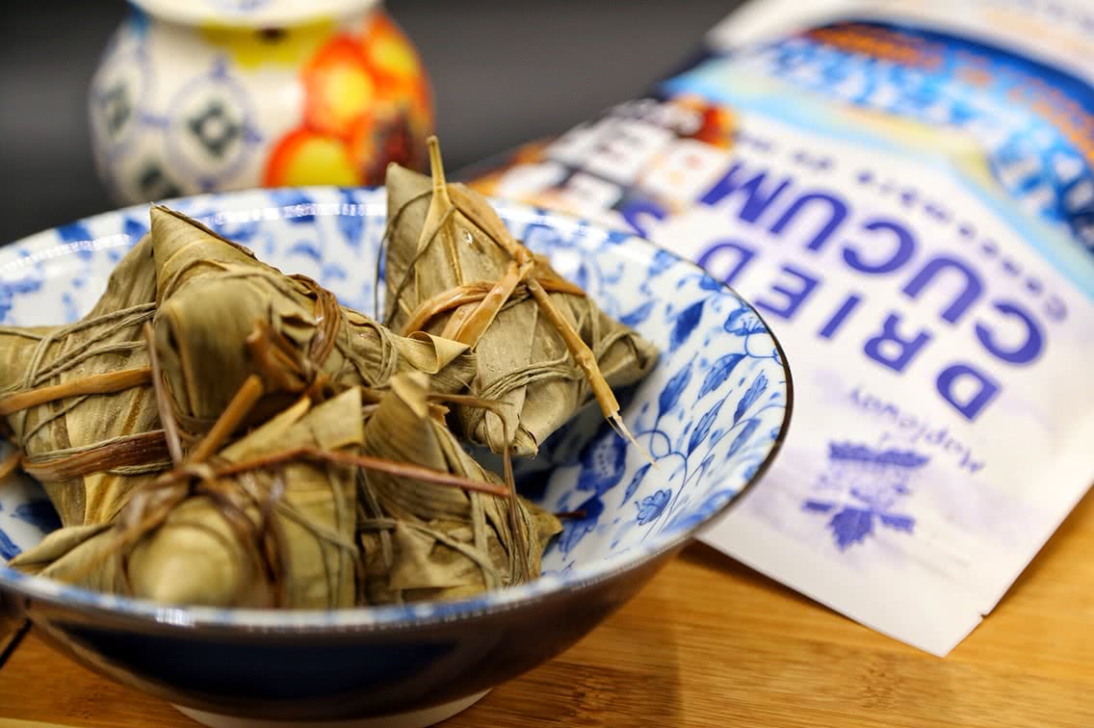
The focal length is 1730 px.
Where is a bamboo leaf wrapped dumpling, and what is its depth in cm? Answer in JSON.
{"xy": [235, 526], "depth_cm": 32.8}
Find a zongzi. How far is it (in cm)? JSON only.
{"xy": [501, 312], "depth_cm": 39.8}
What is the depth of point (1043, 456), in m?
0.471
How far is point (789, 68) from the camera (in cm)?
59.1
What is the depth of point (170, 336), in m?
0.339
